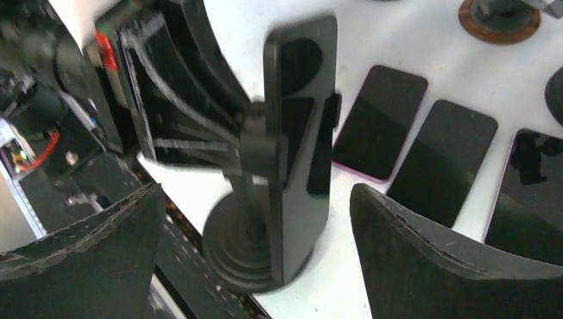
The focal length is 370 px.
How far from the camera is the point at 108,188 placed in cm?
43.0

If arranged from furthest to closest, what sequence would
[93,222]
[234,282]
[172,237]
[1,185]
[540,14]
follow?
[540,14] > [1,185] > [172,237] > [234,282] > [93,222]

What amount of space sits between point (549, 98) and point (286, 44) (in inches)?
15.59

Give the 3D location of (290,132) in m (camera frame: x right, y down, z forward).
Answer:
(0.004, -0.014, 0.188)

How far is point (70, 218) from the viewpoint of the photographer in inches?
16.32

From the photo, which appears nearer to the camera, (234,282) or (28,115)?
(234,282)

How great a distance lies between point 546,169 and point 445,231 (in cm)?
36.9

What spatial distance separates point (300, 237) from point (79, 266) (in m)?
0.17

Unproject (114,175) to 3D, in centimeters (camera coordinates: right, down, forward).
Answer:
(-20.2, 2.0, 43.7)

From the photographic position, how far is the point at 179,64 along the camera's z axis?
0.18 m

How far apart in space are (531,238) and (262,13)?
425mm

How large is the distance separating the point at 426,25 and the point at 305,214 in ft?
1.24

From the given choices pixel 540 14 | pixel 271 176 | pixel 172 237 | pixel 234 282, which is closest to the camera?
pixel 271 176

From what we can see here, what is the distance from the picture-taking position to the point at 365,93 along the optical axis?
17.69 inches

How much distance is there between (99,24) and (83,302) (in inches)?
5.09

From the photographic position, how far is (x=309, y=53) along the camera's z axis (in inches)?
7.27

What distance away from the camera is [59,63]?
0.20 meters

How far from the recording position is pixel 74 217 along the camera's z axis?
1.361 feet

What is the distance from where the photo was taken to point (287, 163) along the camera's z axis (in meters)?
0.19

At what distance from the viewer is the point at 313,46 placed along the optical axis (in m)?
0.19

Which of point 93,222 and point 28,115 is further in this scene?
point 28,115

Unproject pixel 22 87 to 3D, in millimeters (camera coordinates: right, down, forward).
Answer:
(-281, -77, 380)

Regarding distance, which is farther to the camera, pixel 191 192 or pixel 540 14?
pixel 540 14
